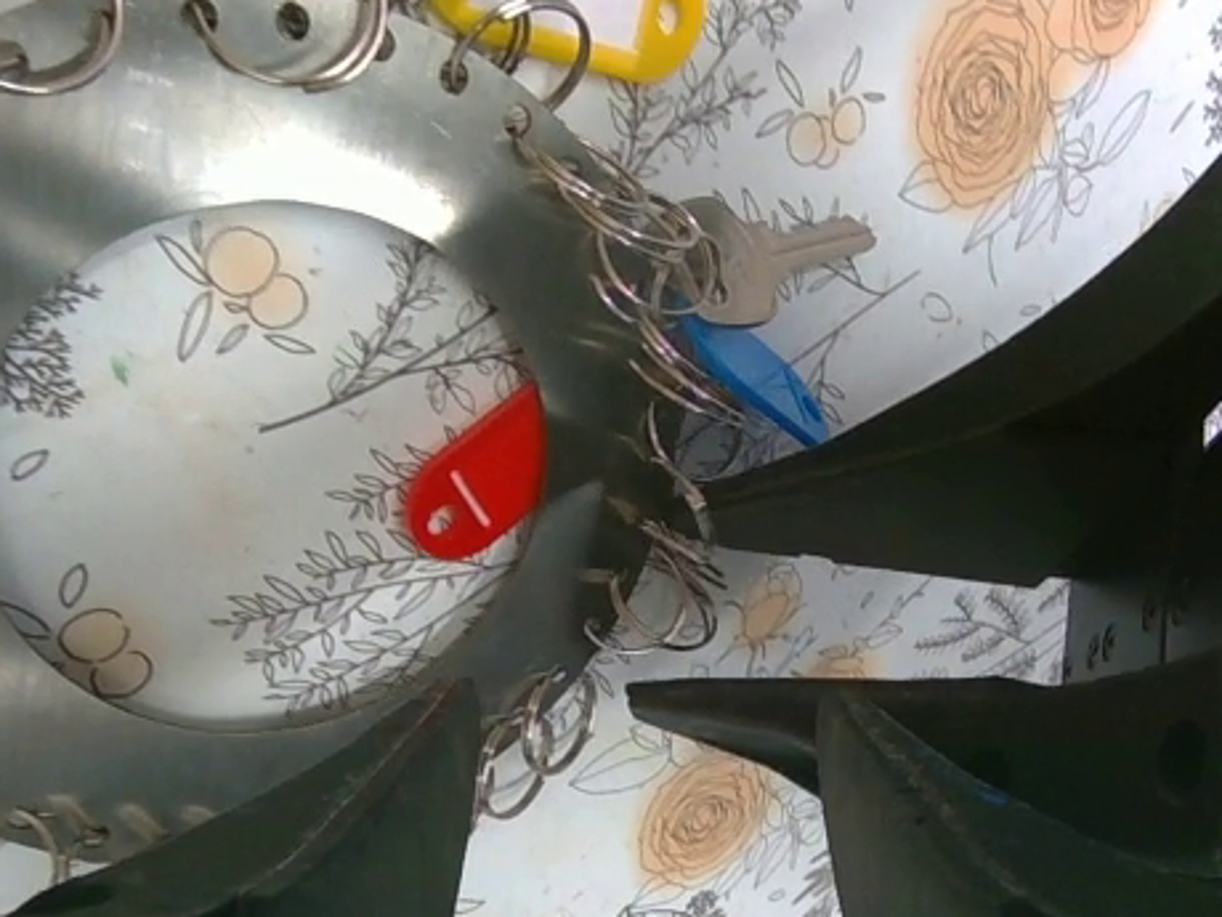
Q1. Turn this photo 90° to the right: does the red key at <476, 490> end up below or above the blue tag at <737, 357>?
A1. Above.

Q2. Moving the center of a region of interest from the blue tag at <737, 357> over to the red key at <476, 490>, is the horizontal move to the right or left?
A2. Left.

